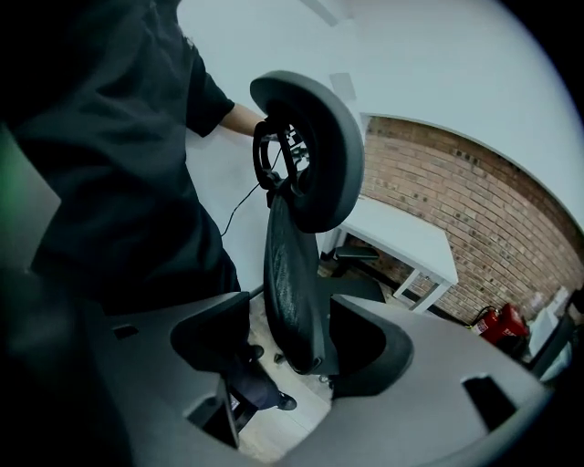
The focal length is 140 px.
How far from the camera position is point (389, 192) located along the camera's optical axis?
963mm

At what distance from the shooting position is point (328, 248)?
1.450m

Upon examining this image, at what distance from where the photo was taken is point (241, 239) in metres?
0.747

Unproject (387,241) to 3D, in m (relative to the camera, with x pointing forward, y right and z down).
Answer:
(0.579, 0.474, 0.058)

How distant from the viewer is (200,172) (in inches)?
18.41

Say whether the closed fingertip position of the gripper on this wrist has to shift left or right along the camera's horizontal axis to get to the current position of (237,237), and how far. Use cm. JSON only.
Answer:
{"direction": "left", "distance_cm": 26.9}

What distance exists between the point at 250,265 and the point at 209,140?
29.01 inches

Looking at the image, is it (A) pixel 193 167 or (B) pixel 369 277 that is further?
(B) pixel 369 277

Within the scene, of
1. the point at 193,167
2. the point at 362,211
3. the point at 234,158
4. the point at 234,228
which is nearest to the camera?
the point at 193,167

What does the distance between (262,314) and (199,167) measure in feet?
3.301

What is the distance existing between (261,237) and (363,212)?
671mm

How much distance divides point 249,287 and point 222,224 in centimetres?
57.2

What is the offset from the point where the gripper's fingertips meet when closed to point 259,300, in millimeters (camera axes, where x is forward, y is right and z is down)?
(913, -224, 519)

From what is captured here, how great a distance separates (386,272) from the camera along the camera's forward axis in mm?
1186

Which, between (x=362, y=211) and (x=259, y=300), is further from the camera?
(x=259, y=300)

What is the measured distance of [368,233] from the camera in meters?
0.631

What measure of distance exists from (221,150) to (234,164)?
0.267 feet

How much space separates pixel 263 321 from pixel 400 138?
5.566 feet

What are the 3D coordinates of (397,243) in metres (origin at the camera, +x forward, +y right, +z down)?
(0.560, 0.522, 0.072)

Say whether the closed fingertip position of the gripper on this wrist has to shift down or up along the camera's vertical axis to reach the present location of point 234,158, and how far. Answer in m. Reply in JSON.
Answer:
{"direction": "up", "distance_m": 0.361}

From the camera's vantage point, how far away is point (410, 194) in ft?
2.788

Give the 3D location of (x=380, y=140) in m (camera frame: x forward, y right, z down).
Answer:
(0.863, 0.725, -0.707)

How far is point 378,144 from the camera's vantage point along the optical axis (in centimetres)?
88.8

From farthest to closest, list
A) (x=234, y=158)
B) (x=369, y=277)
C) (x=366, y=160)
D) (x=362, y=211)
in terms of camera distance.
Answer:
(x=369, y=277) → (x=366, y=160) → (x=362, y=211) → (x=234, y=158)

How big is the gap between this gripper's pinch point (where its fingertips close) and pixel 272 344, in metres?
0.963

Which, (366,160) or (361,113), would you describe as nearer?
(361,113)

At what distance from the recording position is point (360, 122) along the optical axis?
83.9cm
